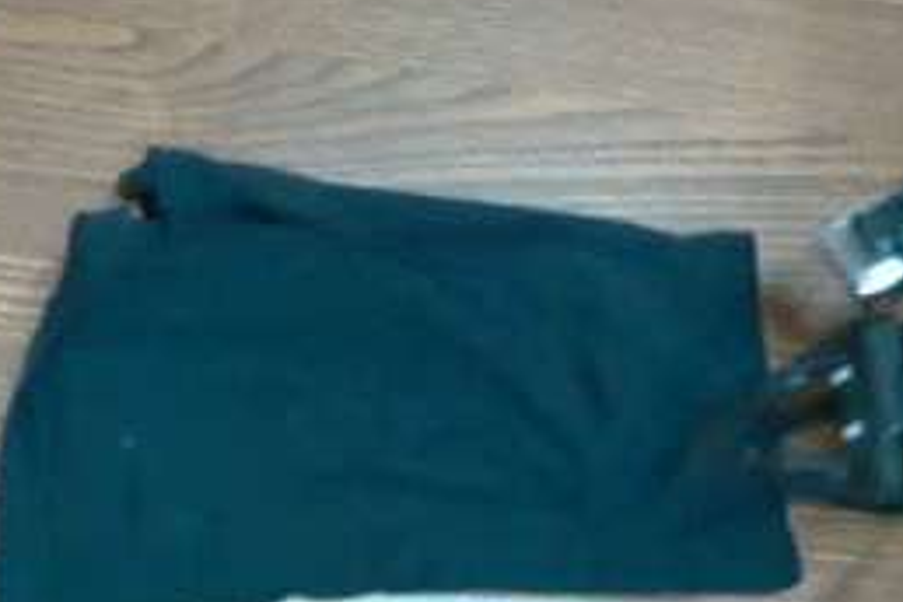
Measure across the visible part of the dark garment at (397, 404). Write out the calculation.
Real size ≈ 17.8 cm
Edge pixels: (397, 197), (397, 589)
Apparent size = 589 - 197 = 392 px
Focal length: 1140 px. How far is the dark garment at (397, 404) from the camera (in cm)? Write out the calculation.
Distance from the camera = focal length * real size / apparent size = 1140 * 17.8 / 392 = 51.8 cm
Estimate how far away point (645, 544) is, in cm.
50.7
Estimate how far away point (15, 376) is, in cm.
47.6
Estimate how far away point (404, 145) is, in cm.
56.0
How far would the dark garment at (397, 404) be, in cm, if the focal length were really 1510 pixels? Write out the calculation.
Distance from the camera = focal length * real size / apparent size = 1510 * 17.8 / 392 = 68.6 cm
